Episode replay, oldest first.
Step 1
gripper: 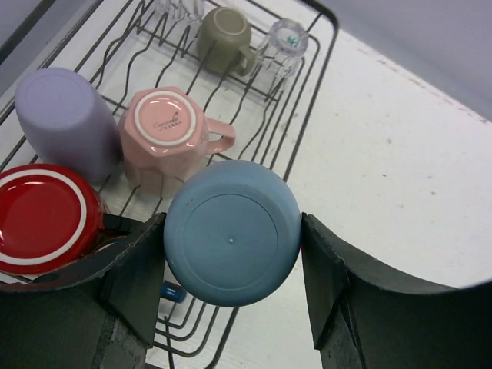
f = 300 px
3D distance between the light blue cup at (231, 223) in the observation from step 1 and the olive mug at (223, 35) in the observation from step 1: 29.4 cm
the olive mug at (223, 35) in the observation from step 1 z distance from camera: 34.3 cm
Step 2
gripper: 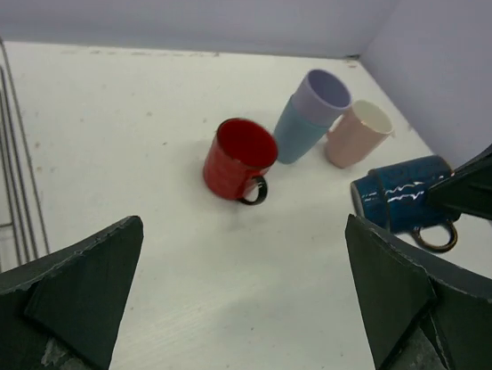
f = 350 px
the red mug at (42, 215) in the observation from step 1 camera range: 21.2 cm
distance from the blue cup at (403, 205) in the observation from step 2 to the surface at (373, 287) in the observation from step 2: 19.6 cm
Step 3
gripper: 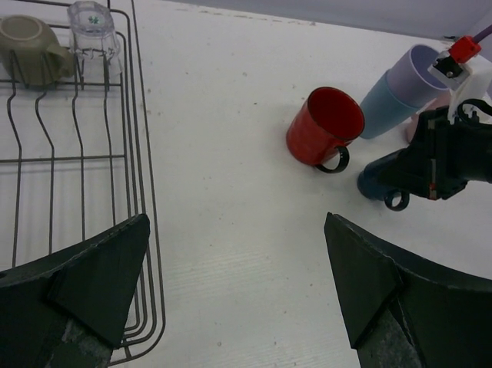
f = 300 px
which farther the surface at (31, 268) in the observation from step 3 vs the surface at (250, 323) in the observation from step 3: the surface at (250, 323) in the observation from step 3
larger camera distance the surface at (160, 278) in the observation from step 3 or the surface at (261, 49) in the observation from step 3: the surface at (261, 49) in the observation from step 3
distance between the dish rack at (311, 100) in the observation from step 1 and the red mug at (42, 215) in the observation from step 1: 37.0 cm
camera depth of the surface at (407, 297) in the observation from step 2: 9.0 cm
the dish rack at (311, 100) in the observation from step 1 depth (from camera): 45.0 cm
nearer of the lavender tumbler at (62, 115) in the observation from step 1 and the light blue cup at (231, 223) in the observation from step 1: the light blue cup
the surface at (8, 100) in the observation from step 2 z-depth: 46.6 cm
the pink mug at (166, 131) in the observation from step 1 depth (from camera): 23.1 cm
